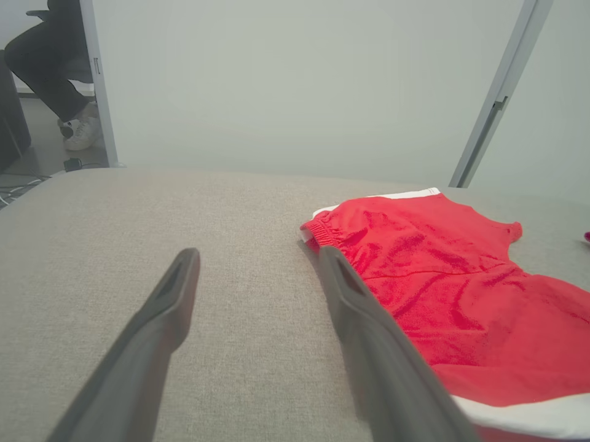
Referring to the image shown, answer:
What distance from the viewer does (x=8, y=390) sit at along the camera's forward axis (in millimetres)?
181

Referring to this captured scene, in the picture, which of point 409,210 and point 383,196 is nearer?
point 409,210

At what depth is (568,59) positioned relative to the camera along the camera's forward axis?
0.791 metres

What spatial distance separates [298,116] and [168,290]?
0.783 m

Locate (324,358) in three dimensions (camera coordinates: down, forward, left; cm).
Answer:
(11.0, 23.9, -2.4)

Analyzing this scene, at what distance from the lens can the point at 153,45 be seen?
2.249 feet

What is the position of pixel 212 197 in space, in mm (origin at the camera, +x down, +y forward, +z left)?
(-33, 429, 120)

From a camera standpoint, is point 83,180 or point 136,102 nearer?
point 83,180

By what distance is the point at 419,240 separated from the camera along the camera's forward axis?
34.1 centimetres

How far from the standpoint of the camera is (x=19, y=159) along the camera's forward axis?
142.7 cm

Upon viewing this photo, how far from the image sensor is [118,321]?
23.4 centimetres

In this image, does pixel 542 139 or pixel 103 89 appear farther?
pixel 542 139

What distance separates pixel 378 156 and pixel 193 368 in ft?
2.602

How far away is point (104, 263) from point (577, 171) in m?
1.259

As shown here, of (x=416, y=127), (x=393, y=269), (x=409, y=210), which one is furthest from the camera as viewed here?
(x=416, y=127)

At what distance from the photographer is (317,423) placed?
8.01 inches

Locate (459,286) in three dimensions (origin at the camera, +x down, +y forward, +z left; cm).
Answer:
(6.6, 31.4, -16.4)

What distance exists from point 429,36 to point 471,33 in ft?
0.329

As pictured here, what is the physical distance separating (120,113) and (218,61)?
0.295 meters

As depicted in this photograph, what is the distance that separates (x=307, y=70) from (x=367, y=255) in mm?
600

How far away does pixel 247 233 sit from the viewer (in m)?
0.355

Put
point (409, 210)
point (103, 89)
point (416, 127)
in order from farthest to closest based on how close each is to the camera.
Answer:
point (416, 127) → point (103, 89) → point (409, 210)

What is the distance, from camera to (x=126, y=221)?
35.2cm
